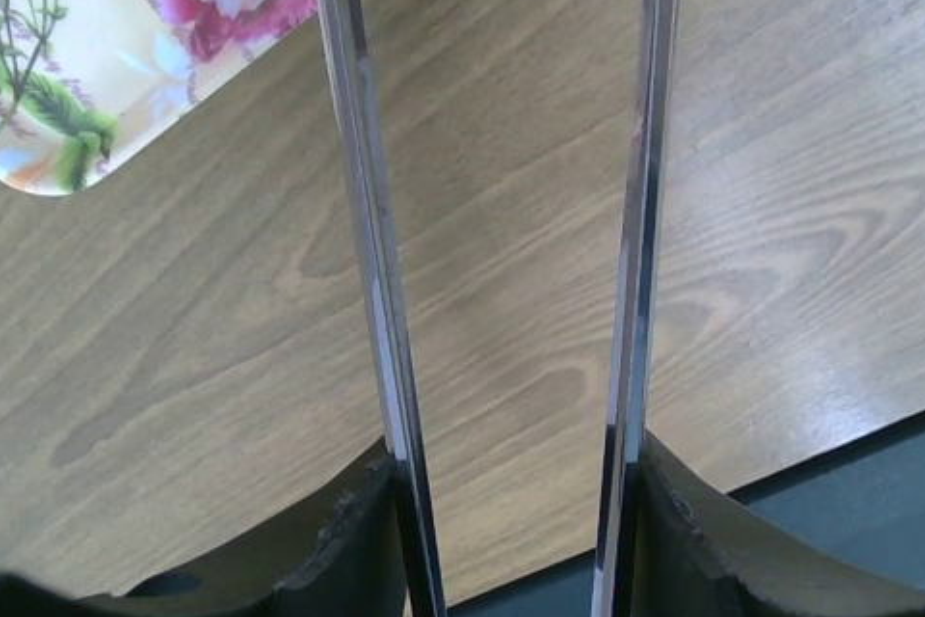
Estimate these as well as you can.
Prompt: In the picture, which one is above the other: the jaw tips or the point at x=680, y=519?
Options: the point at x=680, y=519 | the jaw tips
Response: the jaw tips

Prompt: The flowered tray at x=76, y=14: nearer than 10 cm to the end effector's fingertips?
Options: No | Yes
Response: No

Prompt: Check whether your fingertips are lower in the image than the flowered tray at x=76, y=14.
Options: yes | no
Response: yes

